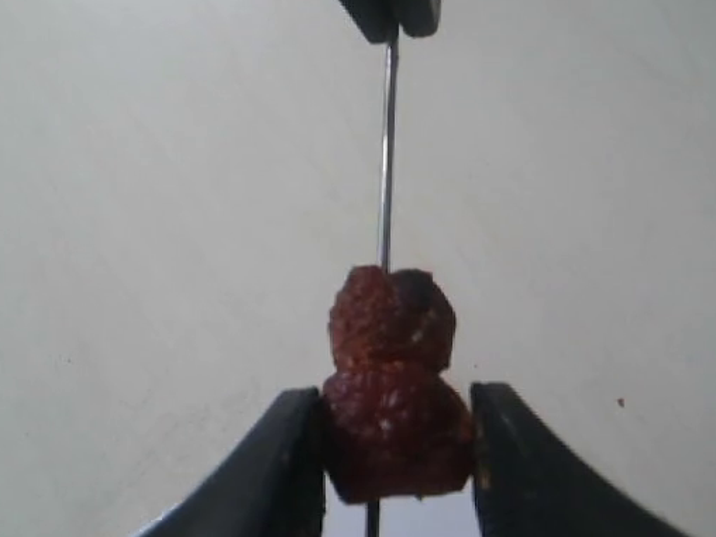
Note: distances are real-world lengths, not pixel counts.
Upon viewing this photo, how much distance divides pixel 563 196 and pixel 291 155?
0.407ft

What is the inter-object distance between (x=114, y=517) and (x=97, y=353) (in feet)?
0.259

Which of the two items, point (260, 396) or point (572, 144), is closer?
point (572, 144)

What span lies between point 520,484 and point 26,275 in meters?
0.337

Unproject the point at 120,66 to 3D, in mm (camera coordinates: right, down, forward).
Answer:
(-119, -101, 354)

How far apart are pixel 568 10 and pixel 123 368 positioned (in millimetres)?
262

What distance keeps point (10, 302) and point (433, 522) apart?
0.789 ft

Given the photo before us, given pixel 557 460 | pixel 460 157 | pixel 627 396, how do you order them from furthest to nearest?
1. pixel 460 157
2. pixel 627 396
3. pixel 557 460

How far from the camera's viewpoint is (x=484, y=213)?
0.291 metres

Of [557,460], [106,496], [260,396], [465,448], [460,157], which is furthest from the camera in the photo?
[106,496]

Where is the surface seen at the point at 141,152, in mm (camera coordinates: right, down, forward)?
(-107, -57, 348)

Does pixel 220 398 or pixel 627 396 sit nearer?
pixel 627 396

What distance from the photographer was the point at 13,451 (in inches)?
14.31

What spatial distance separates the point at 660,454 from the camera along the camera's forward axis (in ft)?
0.873

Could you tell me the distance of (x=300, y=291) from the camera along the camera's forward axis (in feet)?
1.040

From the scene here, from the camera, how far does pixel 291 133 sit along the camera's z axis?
32.2 cm

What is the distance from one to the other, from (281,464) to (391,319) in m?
0.039

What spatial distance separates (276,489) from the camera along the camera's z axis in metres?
0.089

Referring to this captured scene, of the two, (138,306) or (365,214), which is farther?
(138,306)

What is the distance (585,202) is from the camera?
278mm

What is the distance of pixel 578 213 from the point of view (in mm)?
279

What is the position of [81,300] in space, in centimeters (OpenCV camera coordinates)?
(-13.8, 1.6, 35.5)

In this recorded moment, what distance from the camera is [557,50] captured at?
0.933 ft
